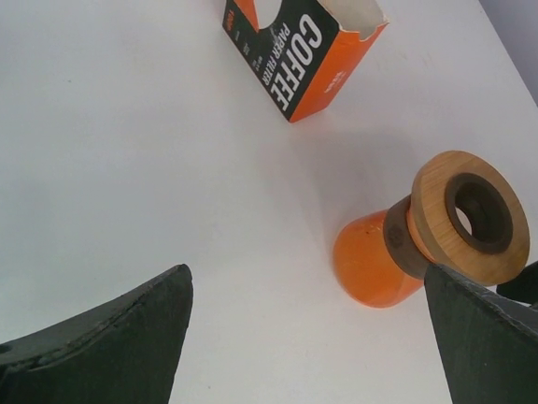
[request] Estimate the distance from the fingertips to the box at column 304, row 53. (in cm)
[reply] Looks like 25.9 centimetres.
